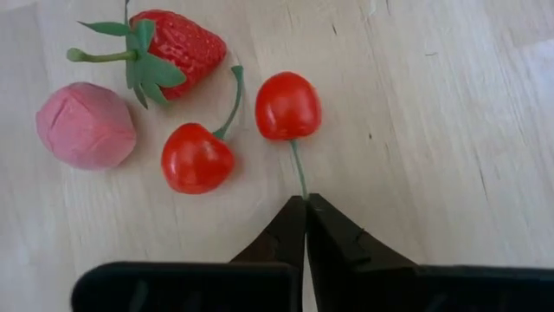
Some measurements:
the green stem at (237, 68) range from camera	0.11 meters
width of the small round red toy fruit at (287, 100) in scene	0.02 meters
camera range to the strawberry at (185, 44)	0.09 meters
